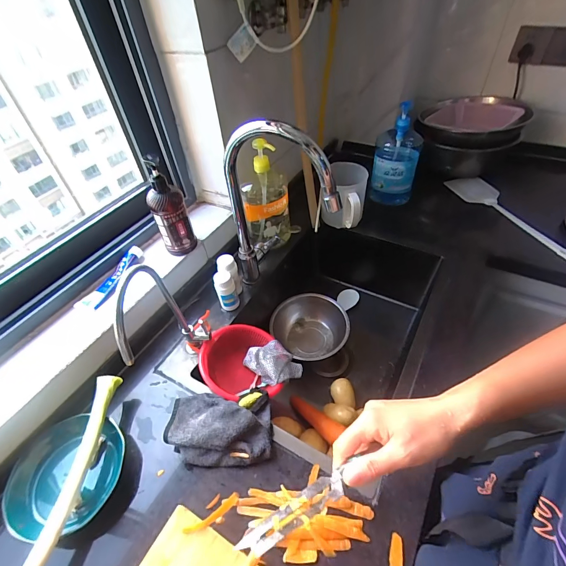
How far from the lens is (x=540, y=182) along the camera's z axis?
1.004 m

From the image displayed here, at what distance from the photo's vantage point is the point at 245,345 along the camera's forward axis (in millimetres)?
715

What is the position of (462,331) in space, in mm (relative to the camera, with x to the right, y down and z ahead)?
(359, 98, 661)

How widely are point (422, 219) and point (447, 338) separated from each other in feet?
1.705

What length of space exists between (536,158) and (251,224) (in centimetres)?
91.3

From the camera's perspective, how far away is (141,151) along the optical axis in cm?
74.3

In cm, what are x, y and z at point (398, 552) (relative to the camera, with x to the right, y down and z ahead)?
(15.2, 35.3, 43.1)

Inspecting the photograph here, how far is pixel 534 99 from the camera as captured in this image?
0.995 metres

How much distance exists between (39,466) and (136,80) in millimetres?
706

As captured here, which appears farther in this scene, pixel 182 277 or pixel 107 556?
pixel 182 277

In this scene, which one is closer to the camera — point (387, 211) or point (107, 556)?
point (107, 556)

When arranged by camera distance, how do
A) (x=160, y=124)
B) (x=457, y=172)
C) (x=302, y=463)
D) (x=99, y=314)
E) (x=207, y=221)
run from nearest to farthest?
1. (x=302, y=463)
2. (x=99, y=314)
3. (x=160, y=124)
4. (x=207, y=221)
5. (x=457, y=172)

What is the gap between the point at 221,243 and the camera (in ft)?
2.778

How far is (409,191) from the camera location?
925 millimetres

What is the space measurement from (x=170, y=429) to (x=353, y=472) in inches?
13.95

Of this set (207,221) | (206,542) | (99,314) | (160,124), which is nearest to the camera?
(206,542)

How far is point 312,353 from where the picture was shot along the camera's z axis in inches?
34.80

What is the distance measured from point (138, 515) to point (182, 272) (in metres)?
0.458

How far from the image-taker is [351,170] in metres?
0.915

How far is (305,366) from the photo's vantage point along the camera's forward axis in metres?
0.851

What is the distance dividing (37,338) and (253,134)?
0.550 meters

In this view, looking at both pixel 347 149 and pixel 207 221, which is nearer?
pixel 207 221

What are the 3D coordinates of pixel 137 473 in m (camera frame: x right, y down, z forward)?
(-0.238, 0.312, 0.538)
